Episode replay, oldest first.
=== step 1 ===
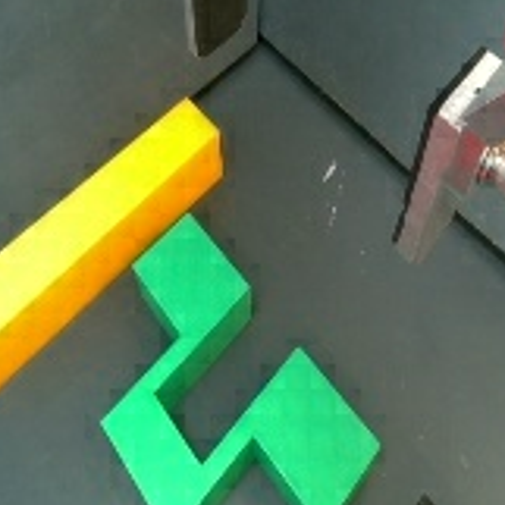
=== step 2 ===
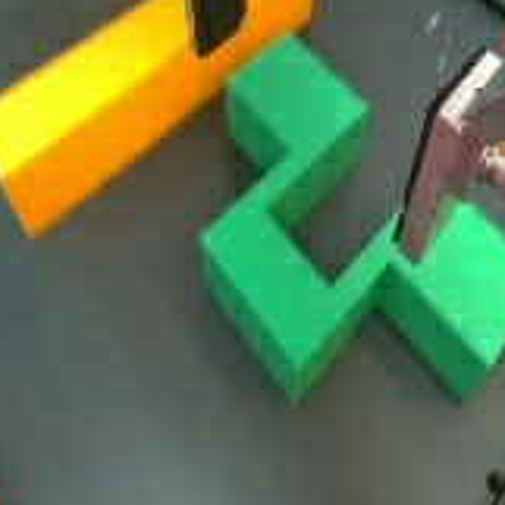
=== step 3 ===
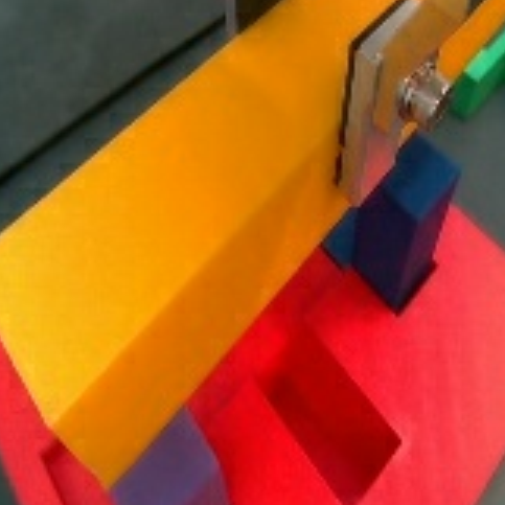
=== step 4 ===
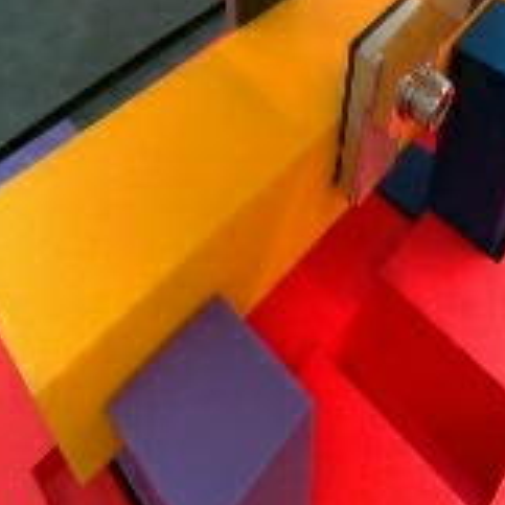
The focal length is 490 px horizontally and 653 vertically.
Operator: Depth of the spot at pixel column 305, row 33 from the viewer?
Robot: The depth is 136mm.
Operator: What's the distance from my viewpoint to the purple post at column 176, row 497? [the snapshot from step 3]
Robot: The depth is 155mm.
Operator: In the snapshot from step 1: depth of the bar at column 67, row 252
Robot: 307mm, roughly.
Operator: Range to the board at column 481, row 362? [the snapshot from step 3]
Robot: I'd estimate 227mm.
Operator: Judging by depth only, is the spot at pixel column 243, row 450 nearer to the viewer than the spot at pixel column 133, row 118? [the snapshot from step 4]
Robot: Yes
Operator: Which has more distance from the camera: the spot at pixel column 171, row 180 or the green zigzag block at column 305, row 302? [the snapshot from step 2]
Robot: The spot at pixel column 171, row 180.
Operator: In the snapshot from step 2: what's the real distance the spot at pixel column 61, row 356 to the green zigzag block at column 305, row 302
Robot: They're about 111mm apart.
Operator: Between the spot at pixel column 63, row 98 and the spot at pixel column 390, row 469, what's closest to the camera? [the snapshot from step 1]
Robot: The spot at pixel column 390, row 469 is the nearer one.
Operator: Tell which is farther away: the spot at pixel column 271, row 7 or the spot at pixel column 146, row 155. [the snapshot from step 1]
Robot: The spot at pixel column 271, row 7 is the more distant one.
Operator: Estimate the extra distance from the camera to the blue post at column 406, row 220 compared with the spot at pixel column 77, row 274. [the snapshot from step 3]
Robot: By about 98mm.
